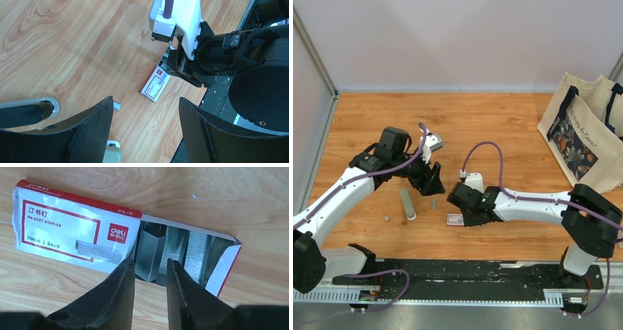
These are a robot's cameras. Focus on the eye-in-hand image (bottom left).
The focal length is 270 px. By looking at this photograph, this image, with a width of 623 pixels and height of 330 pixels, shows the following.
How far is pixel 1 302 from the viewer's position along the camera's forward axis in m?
0.192

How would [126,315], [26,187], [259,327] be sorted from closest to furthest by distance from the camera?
[259,327]
[126,315]
[26,187]

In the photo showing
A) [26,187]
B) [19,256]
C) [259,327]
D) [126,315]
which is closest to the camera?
[259,327]

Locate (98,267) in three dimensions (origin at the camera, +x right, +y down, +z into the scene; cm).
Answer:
(-2.6, 1.1, 15.5)

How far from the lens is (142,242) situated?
148 mm

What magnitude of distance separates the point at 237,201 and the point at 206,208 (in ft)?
0.055

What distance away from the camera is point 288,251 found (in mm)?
151

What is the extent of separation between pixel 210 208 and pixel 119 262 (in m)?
0.059

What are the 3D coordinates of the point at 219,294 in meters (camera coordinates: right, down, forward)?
(0.044, 0.027, 0.159)

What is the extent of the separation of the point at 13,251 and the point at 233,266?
0.137 m

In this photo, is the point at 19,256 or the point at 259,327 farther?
the point at 19,256

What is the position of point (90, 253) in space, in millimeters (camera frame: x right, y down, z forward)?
(-30, 3, 151)

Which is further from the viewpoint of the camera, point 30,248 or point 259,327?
point 30,248

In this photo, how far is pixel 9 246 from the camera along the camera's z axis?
0.557 ft

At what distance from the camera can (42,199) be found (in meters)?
0.140

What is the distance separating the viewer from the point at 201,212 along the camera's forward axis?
0.145 m

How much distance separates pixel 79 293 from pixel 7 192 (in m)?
0.077

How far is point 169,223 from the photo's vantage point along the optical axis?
0.479 ft

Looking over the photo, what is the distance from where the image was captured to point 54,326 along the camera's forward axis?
0.136 feet

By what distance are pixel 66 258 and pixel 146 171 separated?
6.7 centimetres

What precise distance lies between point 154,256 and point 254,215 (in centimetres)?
5.9

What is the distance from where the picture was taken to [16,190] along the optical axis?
13.8 centimetres
